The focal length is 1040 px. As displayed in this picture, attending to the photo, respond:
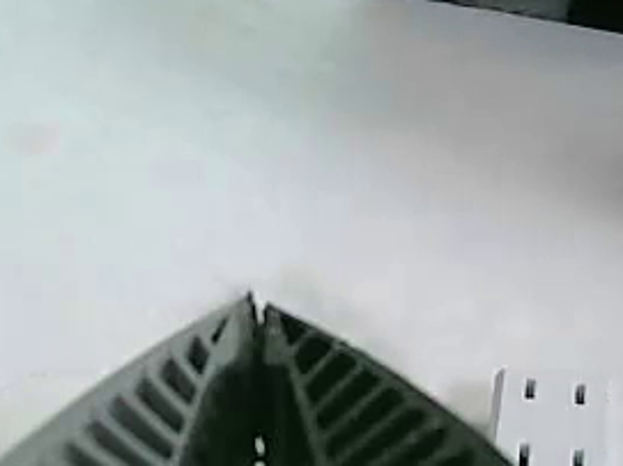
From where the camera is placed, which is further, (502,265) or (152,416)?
(502,265)

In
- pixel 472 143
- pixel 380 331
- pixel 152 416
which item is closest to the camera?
pixel 152 416

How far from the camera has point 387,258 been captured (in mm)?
335

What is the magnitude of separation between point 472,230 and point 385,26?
14.4cm

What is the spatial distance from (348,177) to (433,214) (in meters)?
0.04

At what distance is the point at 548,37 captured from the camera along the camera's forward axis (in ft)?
1.48

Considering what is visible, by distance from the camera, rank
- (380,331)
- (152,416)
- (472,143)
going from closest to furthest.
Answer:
(152,416)
(380,331)
(472,143)

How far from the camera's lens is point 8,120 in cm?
39.0

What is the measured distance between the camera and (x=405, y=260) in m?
0.33

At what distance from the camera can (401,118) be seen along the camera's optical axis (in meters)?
0.40

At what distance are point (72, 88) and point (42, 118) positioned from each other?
0.89 inches

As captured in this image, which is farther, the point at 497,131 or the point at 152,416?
the point at 497,131

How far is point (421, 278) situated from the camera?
0.33 metres

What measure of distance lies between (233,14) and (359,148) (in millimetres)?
116

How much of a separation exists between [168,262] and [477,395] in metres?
0.10

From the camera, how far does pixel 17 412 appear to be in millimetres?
283

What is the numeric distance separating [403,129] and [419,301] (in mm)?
95

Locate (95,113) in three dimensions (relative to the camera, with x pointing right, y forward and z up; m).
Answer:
(-0.083, 0.394, 0.046)

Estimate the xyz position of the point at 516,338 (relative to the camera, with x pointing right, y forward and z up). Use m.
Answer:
(0.060, 0.309, -0.031)

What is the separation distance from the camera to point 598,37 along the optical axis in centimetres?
45.3

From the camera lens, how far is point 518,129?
395 mm

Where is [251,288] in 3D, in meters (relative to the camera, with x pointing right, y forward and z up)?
(-0.018, 0.322, -0.017)

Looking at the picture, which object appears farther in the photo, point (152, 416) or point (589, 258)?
point (589, 258)
